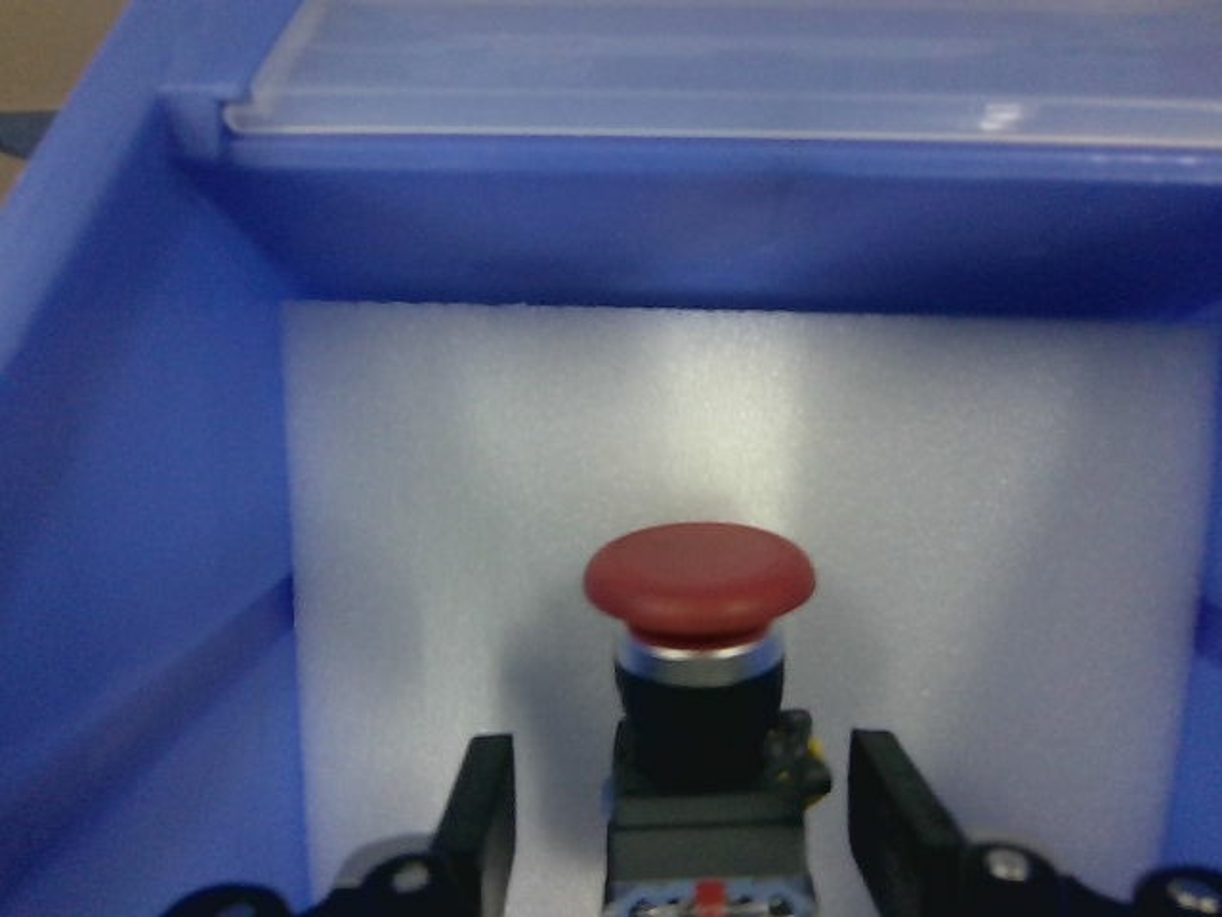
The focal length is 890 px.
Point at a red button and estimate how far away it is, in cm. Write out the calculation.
Position in the image: (690, 583)
Endpoints: (585, 584), (814, 584)
Apparent size = 814 - 585 = 229 px
Real size ≈ 3.8 cm
Distance from the camera = focal length * real size / apparent size = 890 * 3.8 / 229 = 14.8 cm
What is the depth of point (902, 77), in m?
0.13
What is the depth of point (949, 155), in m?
0.12
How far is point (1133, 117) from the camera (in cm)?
12.4
